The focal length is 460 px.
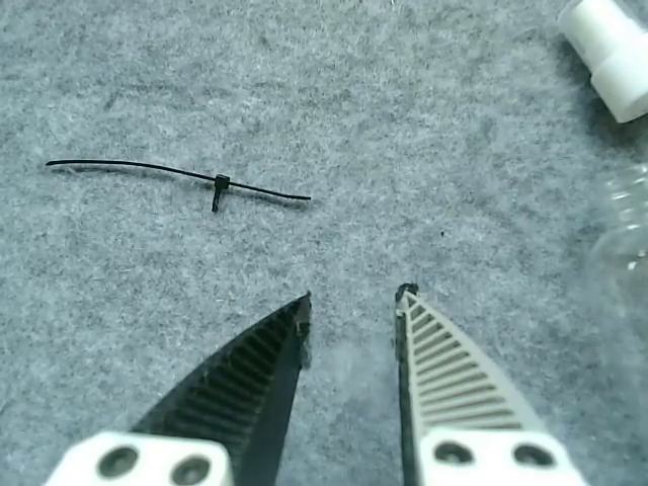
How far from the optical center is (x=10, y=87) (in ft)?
0.641

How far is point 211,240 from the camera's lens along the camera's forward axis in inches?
6.77

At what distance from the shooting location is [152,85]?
0.604 feet

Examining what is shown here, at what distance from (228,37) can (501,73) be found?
0.104 m

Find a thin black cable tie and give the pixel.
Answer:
[222,182]

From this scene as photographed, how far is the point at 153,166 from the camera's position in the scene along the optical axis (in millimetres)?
178

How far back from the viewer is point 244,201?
6.76 inches

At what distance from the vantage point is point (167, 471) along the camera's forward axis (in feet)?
0.229

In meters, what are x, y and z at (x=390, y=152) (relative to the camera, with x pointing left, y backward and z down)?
(-0.024, -0.164, -0.032)

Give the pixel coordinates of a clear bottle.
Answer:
(622,243)

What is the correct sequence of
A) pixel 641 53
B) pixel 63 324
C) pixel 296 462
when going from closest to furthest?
pixel 641 53
pixel 296 462
pixel 63 324

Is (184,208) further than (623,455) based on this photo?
Yes

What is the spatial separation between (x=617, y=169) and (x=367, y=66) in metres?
0.092

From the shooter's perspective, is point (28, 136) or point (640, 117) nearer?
point (640, 117)

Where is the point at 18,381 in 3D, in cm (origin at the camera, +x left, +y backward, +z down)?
(11.9, -17.9, 5.4)

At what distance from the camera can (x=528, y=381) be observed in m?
0.148

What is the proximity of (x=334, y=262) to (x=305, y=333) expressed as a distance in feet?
0.136

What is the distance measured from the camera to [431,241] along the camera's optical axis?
15.8 cm

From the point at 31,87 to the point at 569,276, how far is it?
22.2 cm
